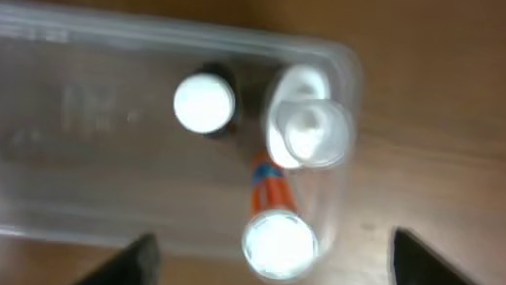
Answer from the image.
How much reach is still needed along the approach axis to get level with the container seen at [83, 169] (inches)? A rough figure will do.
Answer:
7 in or so.
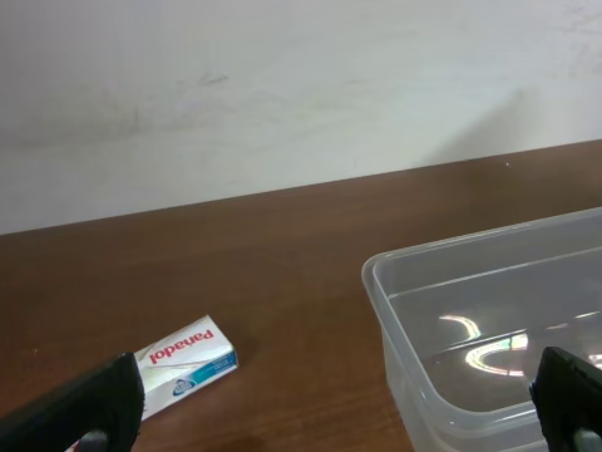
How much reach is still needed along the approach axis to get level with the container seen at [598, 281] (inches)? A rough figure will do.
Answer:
8 in or so.
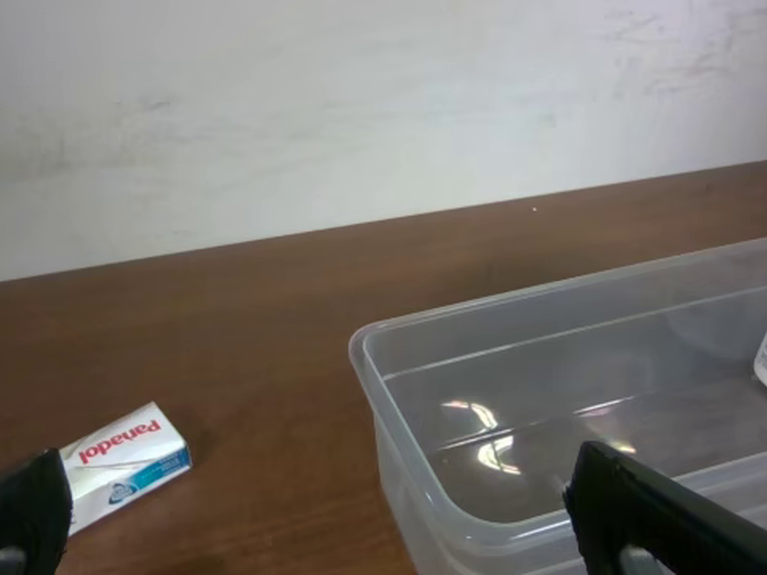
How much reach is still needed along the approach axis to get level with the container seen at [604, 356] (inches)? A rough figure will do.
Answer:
8 in or so.
